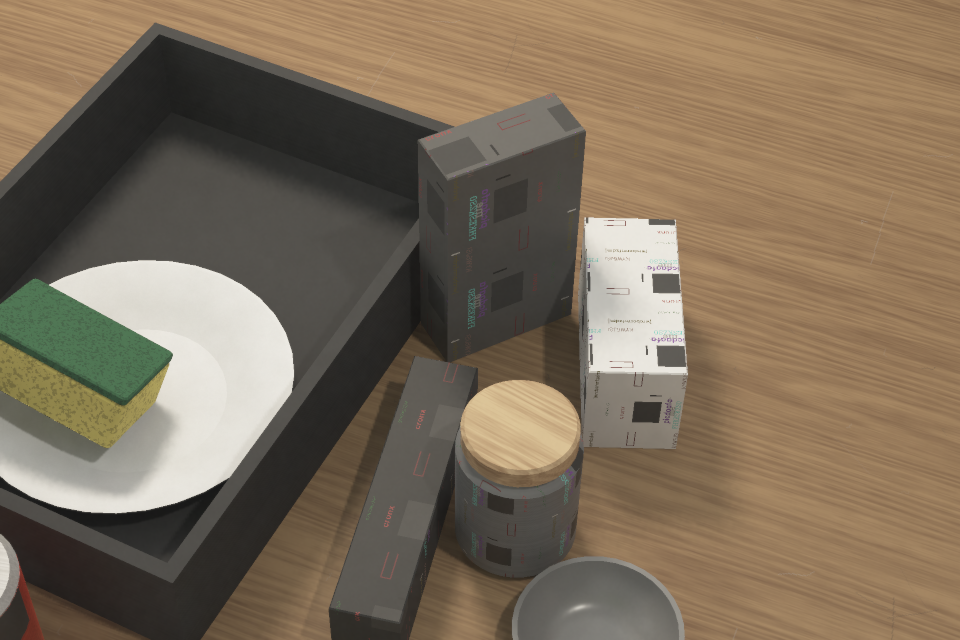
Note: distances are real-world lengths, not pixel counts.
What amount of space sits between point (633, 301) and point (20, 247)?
0.402 metres

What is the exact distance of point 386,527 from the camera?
97.4cm

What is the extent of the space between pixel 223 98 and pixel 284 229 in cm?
11.1

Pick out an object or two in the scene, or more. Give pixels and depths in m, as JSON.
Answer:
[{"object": "sponge", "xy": [77, 363], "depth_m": 1.013}, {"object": "box", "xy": [404, 507], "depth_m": 0.983}]

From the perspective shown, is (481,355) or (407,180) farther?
(407,180)

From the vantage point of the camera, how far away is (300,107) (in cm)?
118.9

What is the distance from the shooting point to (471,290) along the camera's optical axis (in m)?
1.069

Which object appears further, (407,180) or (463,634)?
(407,180)

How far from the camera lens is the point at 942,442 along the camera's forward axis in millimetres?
1074

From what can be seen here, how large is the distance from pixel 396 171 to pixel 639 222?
0.616 feet

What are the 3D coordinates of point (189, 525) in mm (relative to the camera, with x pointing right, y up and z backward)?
(-170, -120, -1022)

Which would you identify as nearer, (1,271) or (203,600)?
(203,600)

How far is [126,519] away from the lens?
1024 millimetres

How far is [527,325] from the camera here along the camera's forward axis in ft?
3.684

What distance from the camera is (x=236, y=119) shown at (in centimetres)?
122.9

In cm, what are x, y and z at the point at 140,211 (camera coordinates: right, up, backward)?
(-23.1, 7.4, -119.1)

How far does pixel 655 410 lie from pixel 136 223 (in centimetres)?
38.5

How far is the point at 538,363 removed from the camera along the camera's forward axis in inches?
43.75
